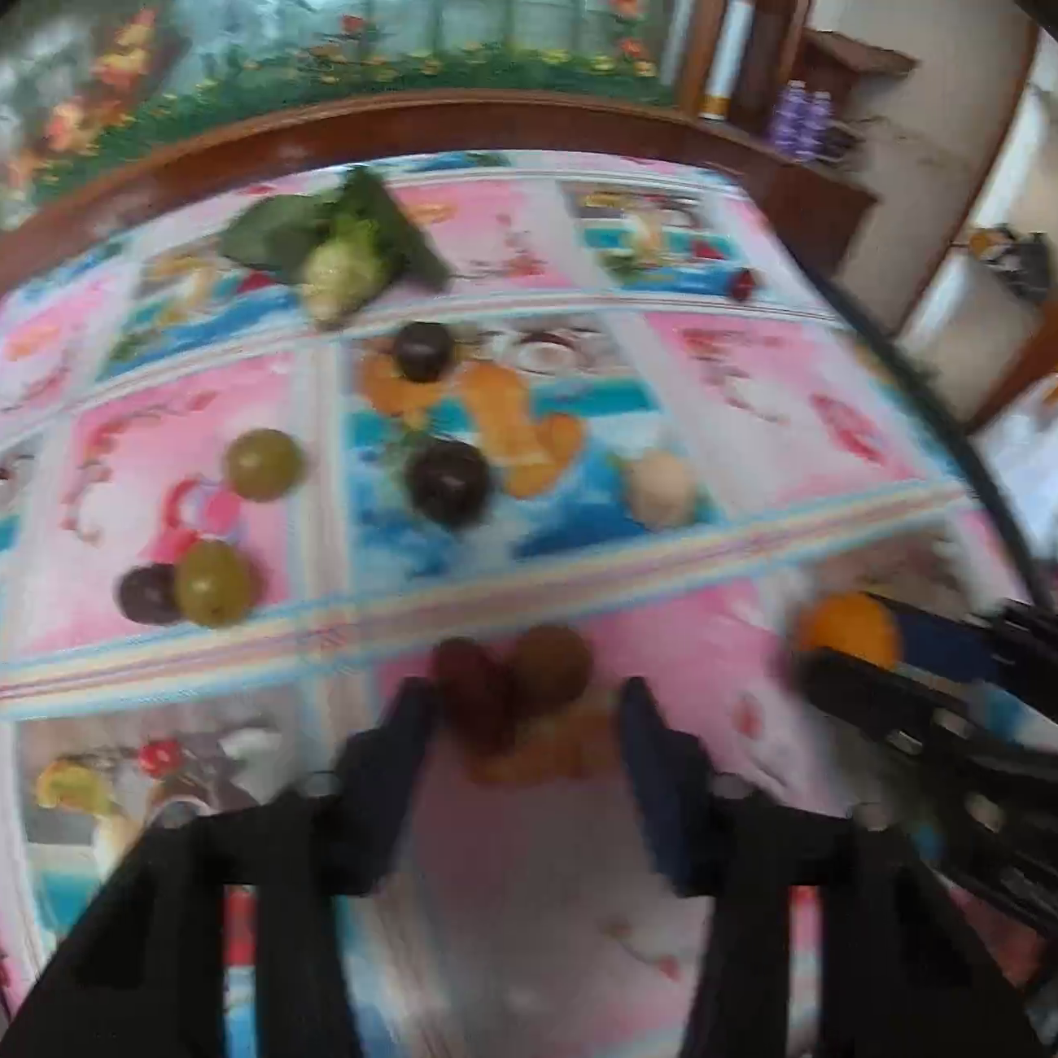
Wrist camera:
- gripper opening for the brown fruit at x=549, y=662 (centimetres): 2
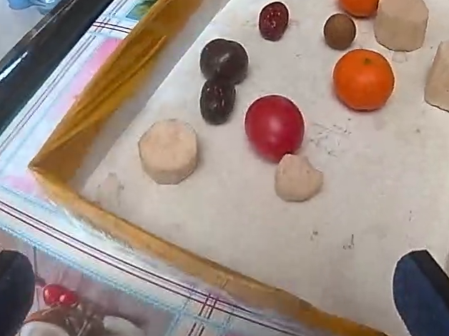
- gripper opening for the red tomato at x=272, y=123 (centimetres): 3
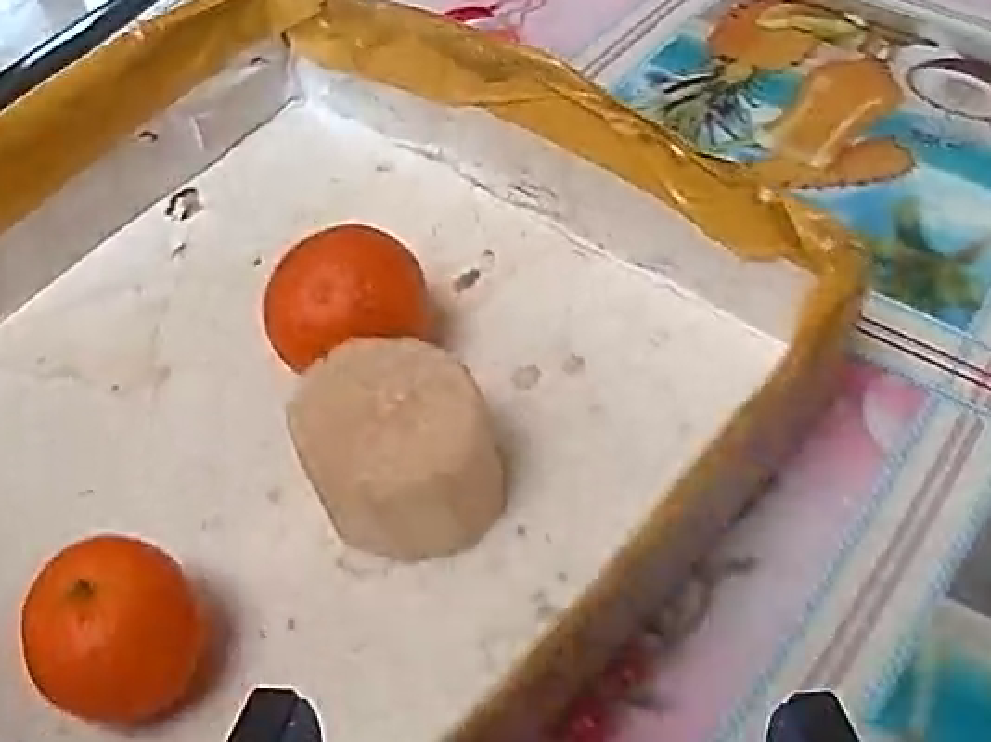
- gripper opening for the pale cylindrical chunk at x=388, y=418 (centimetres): 3
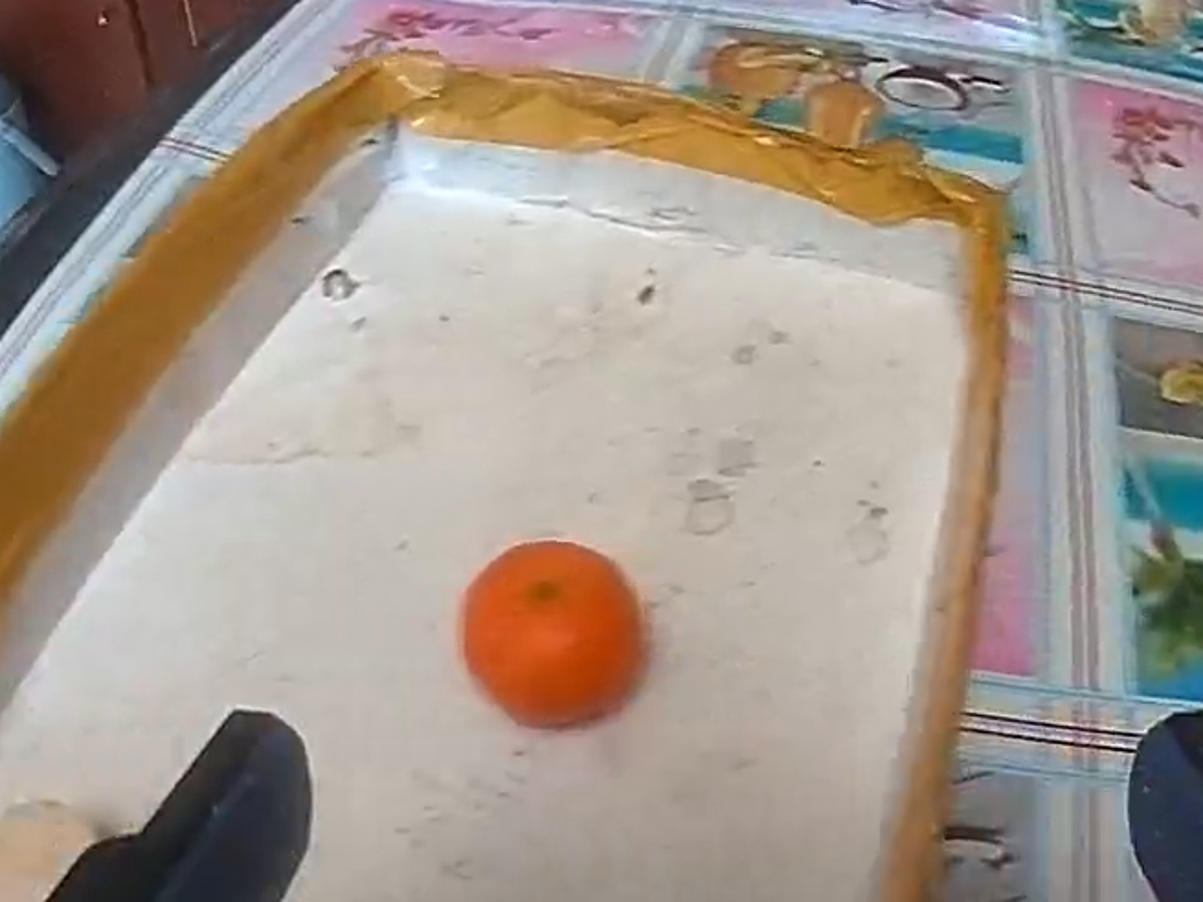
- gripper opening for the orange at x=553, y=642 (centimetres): 3
